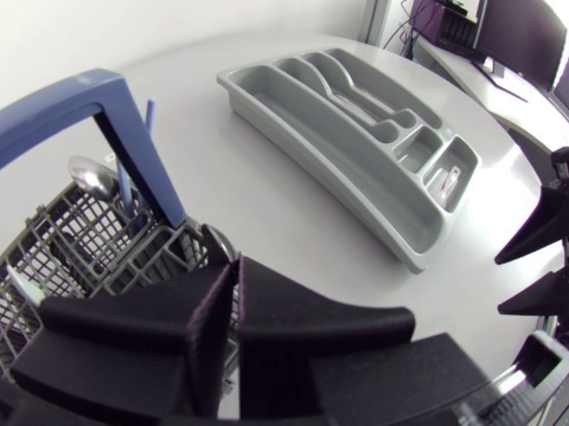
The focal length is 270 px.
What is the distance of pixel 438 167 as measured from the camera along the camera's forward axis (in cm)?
36.3

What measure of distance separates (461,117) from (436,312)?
48.3 centimetres

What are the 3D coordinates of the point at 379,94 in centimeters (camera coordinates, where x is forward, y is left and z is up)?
(44.3, -18.4, 21.5)

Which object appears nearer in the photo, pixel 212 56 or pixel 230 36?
pixel 212 56

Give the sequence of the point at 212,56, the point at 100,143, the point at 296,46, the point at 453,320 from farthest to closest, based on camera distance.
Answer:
1. the point at 296,46
2. the point at 212,56
3. the point at 100,143
4. the point at 453,320

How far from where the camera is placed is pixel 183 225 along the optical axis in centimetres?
13.8

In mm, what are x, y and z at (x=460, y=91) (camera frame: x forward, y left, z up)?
(605, -532, 334)

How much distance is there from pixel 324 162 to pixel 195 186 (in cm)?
14.6

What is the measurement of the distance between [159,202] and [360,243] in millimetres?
221

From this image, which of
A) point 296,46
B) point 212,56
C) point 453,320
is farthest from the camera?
point 296,46

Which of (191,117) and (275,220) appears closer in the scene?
(275,220)

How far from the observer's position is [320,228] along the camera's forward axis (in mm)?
285

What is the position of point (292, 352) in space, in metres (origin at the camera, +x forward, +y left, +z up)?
(0.040, -0.002, -0.023)

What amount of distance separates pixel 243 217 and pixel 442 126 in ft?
1.161

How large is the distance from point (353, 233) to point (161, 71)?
1.498ft

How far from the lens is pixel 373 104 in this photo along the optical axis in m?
0.406

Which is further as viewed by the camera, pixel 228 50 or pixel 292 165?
pixel 228 50

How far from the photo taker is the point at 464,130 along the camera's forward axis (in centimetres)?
46.9

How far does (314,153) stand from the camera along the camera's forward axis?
0.276 metres

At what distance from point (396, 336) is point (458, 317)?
0.289 meters

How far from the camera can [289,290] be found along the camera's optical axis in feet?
0.225

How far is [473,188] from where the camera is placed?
36.8 cm

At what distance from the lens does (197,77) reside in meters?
0.429
